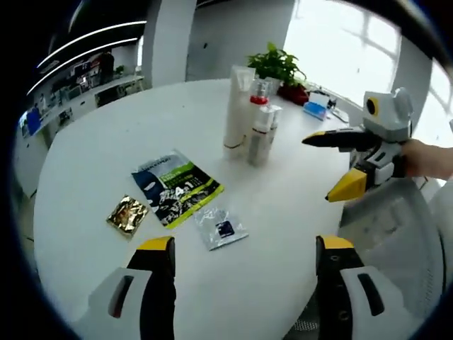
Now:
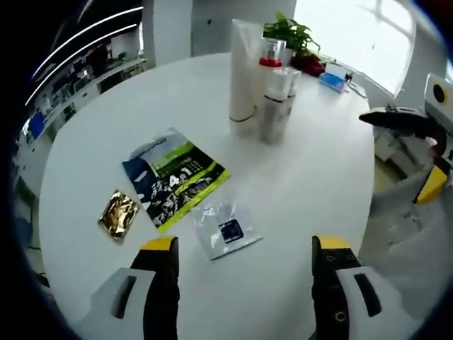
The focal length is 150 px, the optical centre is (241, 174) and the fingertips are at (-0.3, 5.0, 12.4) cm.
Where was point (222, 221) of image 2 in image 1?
[218, 221]
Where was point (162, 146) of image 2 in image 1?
[167, 163]
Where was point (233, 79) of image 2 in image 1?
[228, 113]
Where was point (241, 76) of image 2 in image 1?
[235, 111]
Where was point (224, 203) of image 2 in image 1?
[219, 210]
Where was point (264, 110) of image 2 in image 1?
[251, 139]
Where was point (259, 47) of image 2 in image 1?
[250, 87]
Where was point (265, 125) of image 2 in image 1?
[252, 151]
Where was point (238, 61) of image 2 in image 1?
[233, 99]
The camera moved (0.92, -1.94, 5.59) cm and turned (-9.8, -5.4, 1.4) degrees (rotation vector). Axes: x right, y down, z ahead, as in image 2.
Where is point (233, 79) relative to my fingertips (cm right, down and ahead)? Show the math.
Match in image 1: (228, 113)
Lens distortion: too large to triangulate
Depth by eye ≈ 16.8 cm
Right of the camera ≈ -1.1 cm
Down from the camera ≈ -12.5 cm
From the fingertips = (right, down, depth) - fingertips = (-1.1, -12.5, 16.8) - (-0.3, 5.0, 12.4) = (-0.8, -17.5, 4.4) cm
If I closed now, would that point be between the fingertips? no
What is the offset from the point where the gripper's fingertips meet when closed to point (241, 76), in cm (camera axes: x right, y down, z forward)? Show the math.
Match in image 1: (235, 111)
Lens distortion: too large to triangulate
Depth by eye ≈ 16.4 cm
Right of the camera ≈ 0.0 cm
Down from the camera ≈ -12.7 cm
From the fingertips = (right, down, depth) - fingertips = (0.0, -12.7, 16.4) - (-0.3, 5.0, 12.4) = (0.3, -17.7, 4.0) cm
If I closed now, would that point be between the fingertips? no
